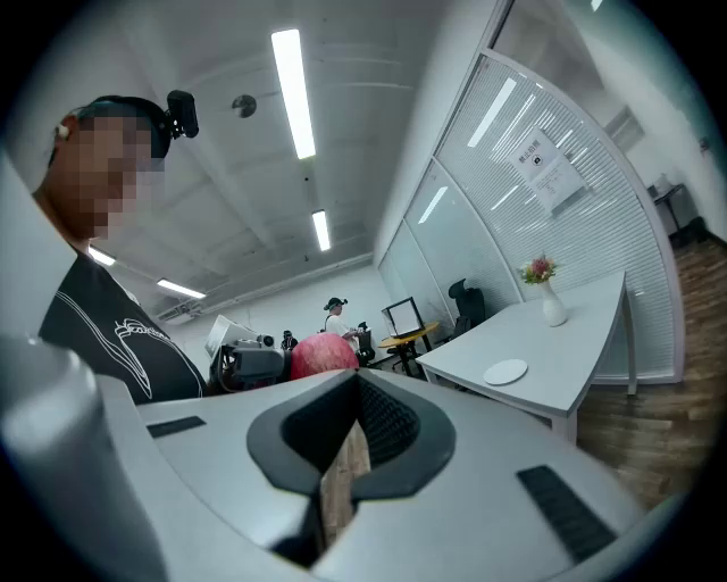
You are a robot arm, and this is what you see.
The depth gap between the spot at pixel (432, 370) and the farther spot at pixel (287, 305) is 3.92 meters.
The spot at pixel (210, 209) has a depth from the camera of 2.49 meters.
From where the picture was taken, the spot at pixel (521, 265) is about 1.08 meters away.
The spot at pixel (417, 282) is at a depth of 3.02 meters.
Of the pair the spot at pixel (250, 310) and the spot at pixel (471, 365), the one farther out is the spot at pixel (250, 310).
Measured point to point, the spot at pixel (521, 265) and the spot at pixel (250, 310) are 6.07 meters apart.
Straight-line distance, the spot at pixel (287, 305) to the spot at pixel (471, 365): 4.96 meters.
The vector from the spot at pixel (210, 209) to the spot at pixel (432, 370) has a length of 4.18 meters.
